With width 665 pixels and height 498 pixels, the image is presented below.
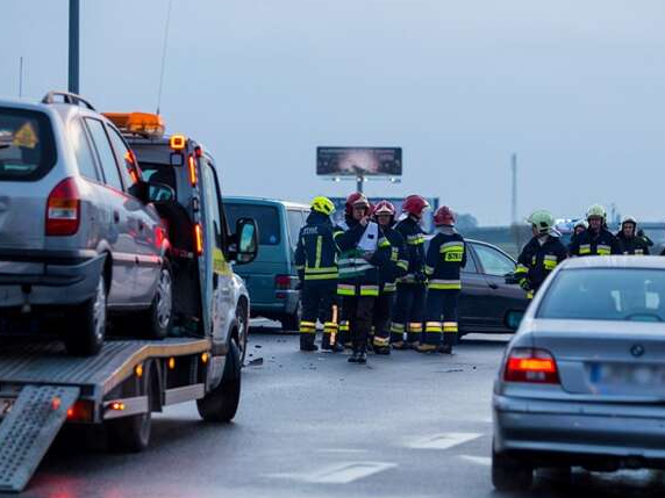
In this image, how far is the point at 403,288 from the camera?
88.1ft

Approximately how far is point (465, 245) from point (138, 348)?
17.0 m

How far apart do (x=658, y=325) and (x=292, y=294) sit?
61.7 ft

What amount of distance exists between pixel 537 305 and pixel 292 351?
576 inches

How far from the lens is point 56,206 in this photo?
11771 mm

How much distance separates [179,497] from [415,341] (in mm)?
17212

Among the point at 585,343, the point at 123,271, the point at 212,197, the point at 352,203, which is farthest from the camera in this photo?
the point at 352,203

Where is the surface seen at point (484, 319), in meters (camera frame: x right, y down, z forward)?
(2.29, 1.07, 29.21)

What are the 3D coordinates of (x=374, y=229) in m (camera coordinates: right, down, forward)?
(0.56, -0.26, 25.51)

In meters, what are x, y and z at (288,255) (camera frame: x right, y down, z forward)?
(-0.65, 0.10, 29.05)

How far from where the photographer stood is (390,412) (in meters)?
16.9

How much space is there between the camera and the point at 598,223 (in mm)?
22856

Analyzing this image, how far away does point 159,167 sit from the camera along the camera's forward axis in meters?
15.1

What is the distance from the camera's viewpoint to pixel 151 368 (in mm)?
13152

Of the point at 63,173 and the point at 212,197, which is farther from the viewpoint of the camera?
the point at 212,197

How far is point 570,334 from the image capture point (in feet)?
35.1

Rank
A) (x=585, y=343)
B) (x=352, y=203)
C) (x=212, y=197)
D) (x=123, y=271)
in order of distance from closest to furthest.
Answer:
(x=585, y=343), (x=123, y=271), (x=212, y=197), (x=352, y=203)

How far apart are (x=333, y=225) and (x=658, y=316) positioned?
14812 millimetres

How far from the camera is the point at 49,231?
11765 mm

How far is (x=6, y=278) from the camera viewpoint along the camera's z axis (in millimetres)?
11757

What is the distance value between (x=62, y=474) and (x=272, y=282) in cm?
1728

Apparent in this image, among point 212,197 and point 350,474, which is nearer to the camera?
point 350,474
